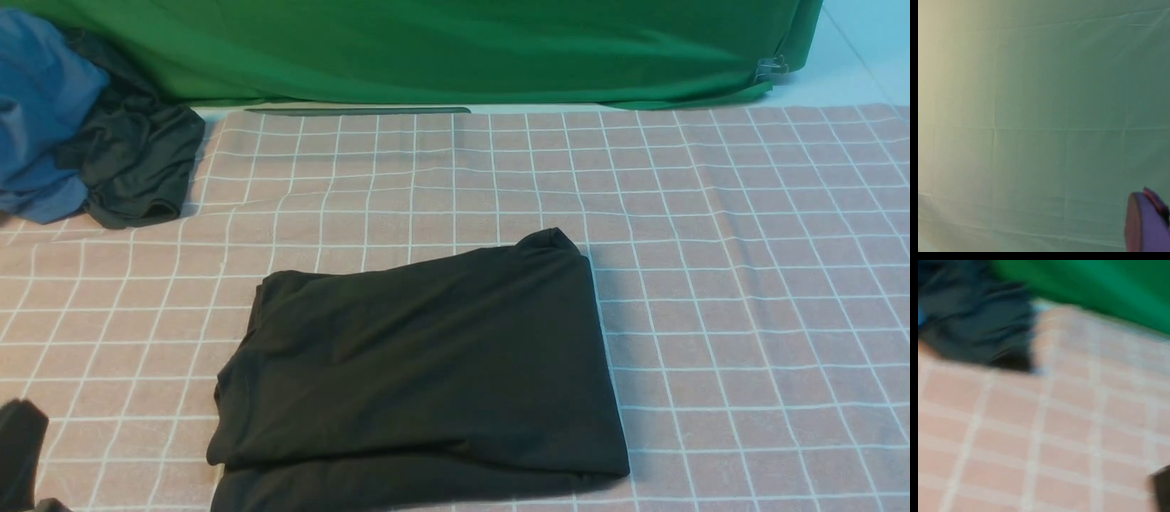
The estimated depth of the surface at (943, 364) from the camera is 45.4 cm.
The depth of the surface at (942, 471) is 34.6 cm.
The z-distance from the camera to the surface at (1008, 429) is 40.2 cm.
Of the surface at (1137, 419) and the surface at (989, 276), the lower depth value goes to the surface at (1137, 419).
Going straight from the surface at (949, 494) to the surface at (942, 471) covers 2.2 cm.
In this image, the depth of the surface at (923, 490) is roughly 32.7 cm.
